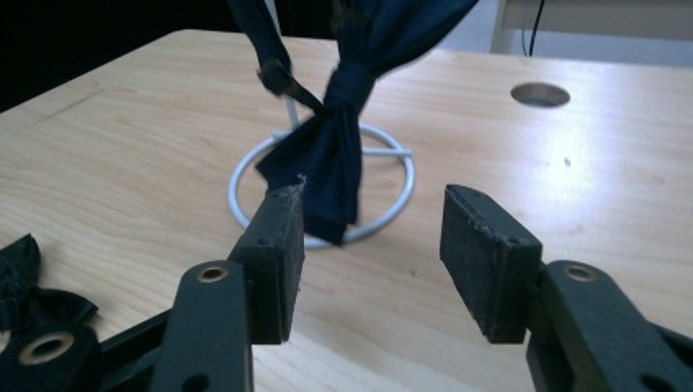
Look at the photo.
Estimate the distance that separates the spot at x=510, y=270 and the spot at x=427, y=190. Give it in cm. No need to be exact. Digits only.
18
Estimate the distance that separates the spot at x=330, y=332 and the spot at x=231, y=144. Give it in cm. No need to be exact. Digits only.
20
Estimate the distance that separates the spot at x=237, y=97 and the spot at x=44, y=103. Give it in cm. No need to be exact. Digits only.
24
distance from camera to the spot at x=44, y=103? Give it in cm. No need to be exact. Digits only.
42
Distance of the spot at x=427, y=190 from the lens? Give it in cm. No need to be exact. Digits only.
25
Work out whether the spot at x=237, y=97 or the spot at x=231, y=144 is the more distant one.
spot at x=237, y=97
Who's farther from the camera here, the spot at x=510, y=270 or the spot at x=51, y=66?
spot at x=51, y=66
please estimate depth for the spot at x=330, y=332
Give it in cm. No need to be exact. Digits only.
18
